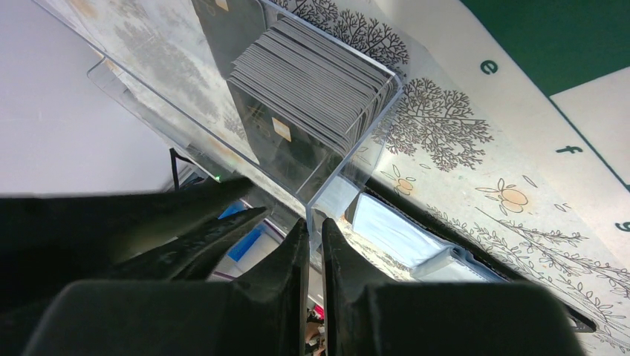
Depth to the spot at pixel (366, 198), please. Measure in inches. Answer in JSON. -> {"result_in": 8.6}
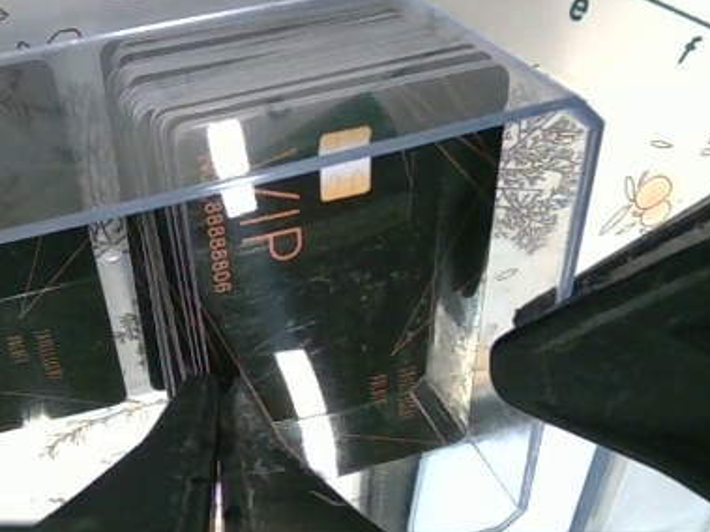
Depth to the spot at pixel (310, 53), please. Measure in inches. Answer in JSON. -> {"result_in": 5.4}
